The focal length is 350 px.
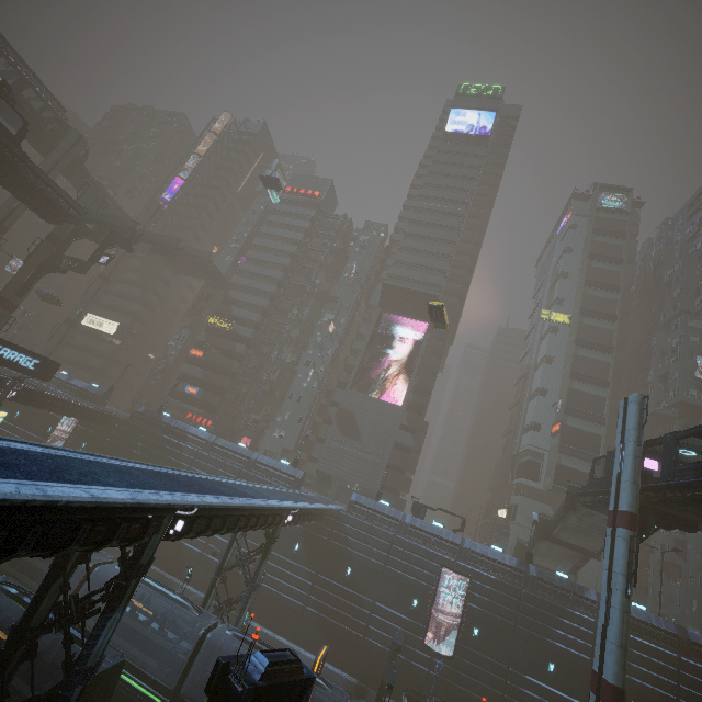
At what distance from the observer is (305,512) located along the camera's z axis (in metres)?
29.9

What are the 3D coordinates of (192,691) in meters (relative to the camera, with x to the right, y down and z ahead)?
(-8.67, 18.63, 19.20)

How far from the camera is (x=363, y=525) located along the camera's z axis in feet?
116

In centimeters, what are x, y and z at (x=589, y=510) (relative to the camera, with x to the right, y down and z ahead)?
(2190, 1465, 3222)

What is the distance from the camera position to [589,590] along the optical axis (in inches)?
1244

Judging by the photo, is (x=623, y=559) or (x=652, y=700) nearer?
(x=623, y=559)

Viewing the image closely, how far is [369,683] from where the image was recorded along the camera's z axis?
3053 cm

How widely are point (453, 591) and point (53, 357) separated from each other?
64628mm

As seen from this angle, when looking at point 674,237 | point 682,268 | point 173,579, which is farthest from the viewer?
point 674,237

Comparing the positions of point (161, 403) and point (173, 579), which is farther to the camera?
point (161, 403)

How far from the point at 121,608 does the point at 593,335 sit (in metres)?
66.9

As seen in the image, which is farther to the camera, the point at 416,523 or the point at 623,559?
the point at 416,523

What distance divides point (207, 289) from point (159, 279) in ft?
43.6

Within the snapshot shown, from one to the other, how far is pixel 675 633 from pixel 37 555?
146ft

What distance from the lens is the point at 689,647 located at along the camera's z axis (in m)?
28.8

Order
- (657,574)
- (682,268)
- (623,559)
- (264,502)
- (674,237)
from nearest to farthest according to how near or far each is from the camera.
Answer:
(264,502)
(623,559)
(657,574)
(682,268)
(674,237)

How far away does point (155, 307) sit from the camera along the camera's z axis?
70562 millimetres

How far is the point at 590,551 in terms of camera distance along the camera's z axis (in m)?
34.8

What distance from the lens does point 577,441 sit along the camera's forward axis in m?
51.4

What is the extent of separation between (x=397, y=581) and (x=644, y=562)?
45.3 metres

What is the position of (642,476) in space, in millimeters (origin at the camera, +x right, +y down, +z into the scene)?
(19277, 8314, 23234)

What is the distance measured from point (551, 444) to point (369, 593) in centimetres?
3640

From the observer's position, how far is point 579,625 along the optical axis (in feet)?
98.9
